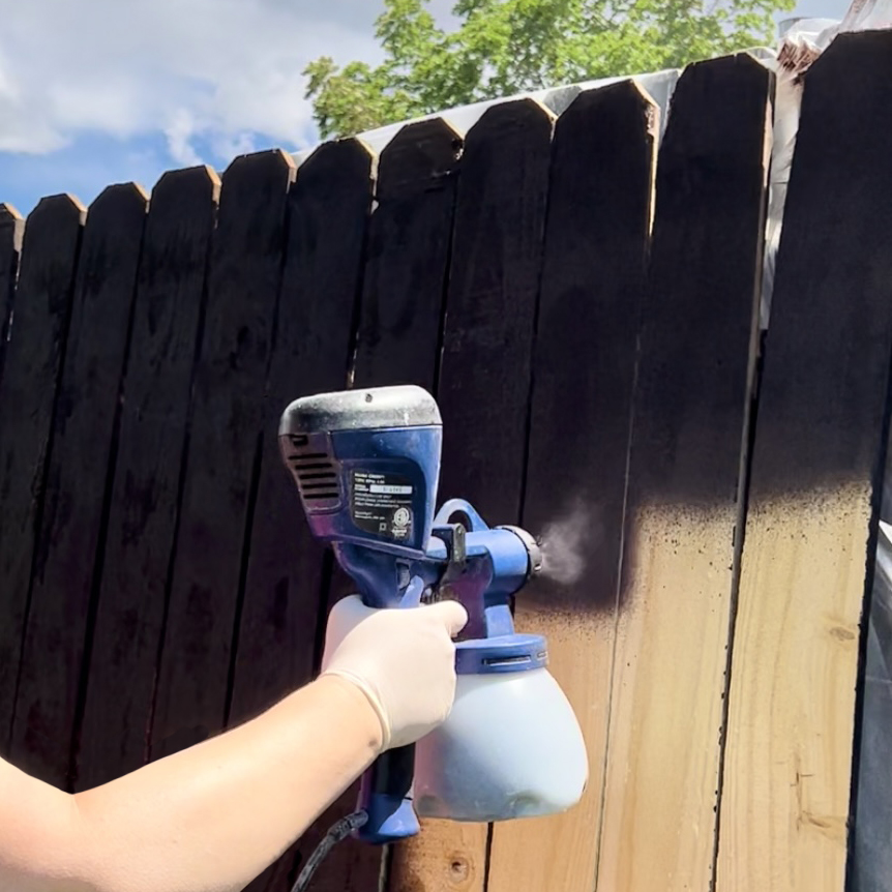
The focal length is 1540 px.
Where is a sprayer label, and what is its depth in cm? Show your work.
Location: (382, 504)
Opposite edges: (357, 471), (407, 538)
Span in the image = √((407 - 357)² + (538 - 471)²) = 84 px
Actual span ≈ 6.8 cm
Distance = focal length · actual span / span in the image = 1540 · 6.8 / 84 = 124.7 cm
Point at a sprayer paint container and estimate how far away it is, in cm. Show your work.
Location: (502, 740)
Opposite edges: (477, 821), (533, 636)
Span in the image = √((533 - 477)² + (821 - 636)²) = 193 px
Actual span ≈ 16.0 cm
Distance = focal length · actual span / span in the image = 1540 · 16.0 / 193 = 127.7 cm
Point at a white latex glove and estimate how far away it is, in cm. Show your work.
Location: (396, 661)
Opposite edges: (347, 597), (442, 721)
Span in the image = √((442 - 347)² + (721 - 597)²) = 156 px
Actual span ≈ 12.4 cm
Distance = focal length · actual span / span in the image = 1540 · 12.4 / 156 = 122.4 cm
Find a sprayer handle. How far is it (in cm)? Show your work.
Location: (390, 777)
Opposite edges: (380, 843), (415, 576)
Span in the image = √((415 - 380)² + (843 - 576)²) = 269 px
Actual span ≈ 22.2 cm
Distance = focal length · actual span / span in the image = 1540 · 22.2 / 269 = 127.1 cm
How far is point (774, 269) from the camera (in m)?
1.426
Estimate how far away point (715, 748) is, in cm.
139.7
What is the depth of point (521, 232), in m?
1.592
